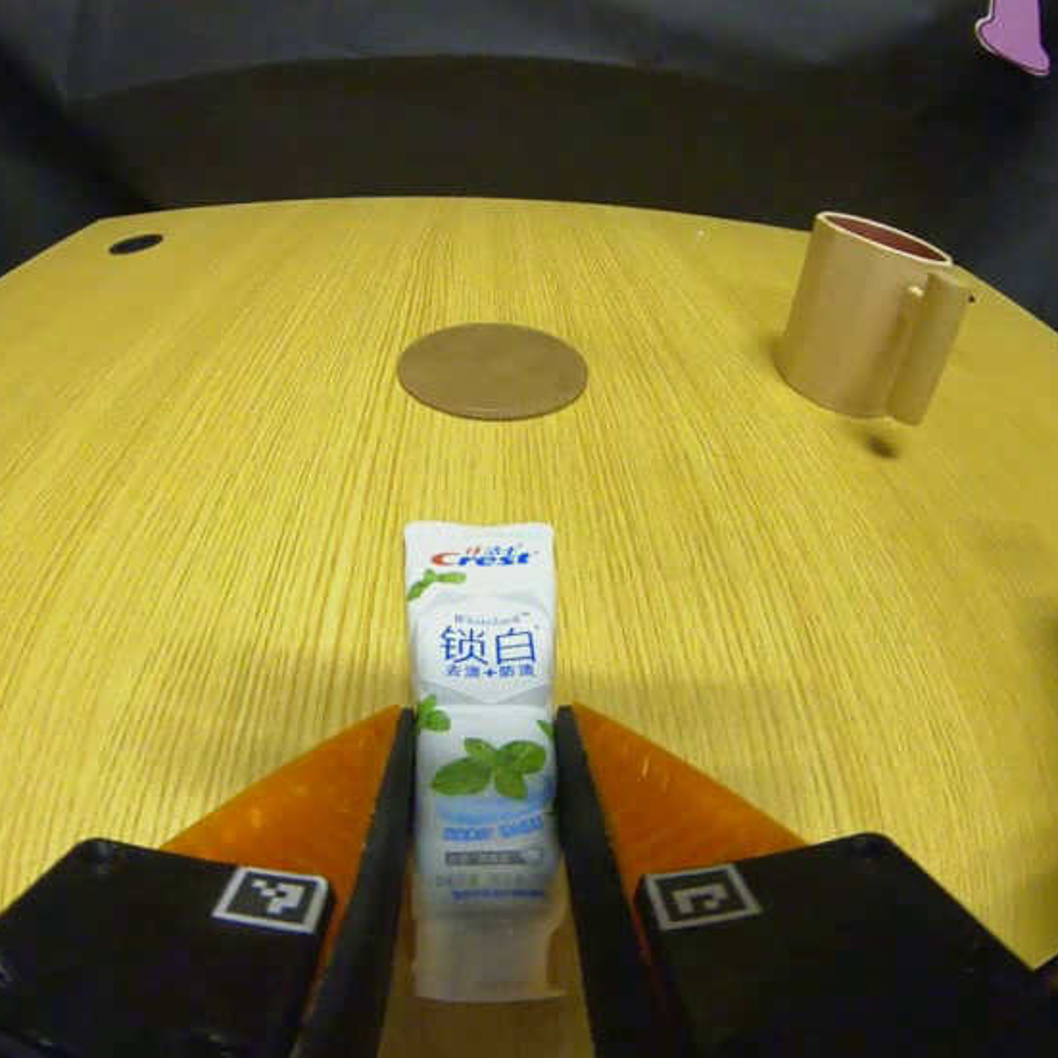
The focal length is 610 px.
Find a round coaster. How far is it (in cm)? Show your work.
Pixel: (475, 369)
Opposite edges: (396, 371), (586, 371)
Apparent size = 586 - 396 = 190 px
Physical size ~ 9.2 cm
Depth = focal length * physical size / apparent size = 610 * 9.2 / 190 = 29.5 cm
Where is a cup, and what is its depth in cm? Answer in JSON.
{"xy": [876, 312], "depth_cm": 22.8}
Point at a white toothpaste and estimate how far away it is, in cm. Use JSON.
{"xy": [475, 567], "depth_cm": 14.2}
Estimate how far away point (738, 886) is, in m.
0.061
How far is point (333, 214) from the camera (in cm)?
51.2
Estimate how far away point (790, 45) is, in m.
0.409
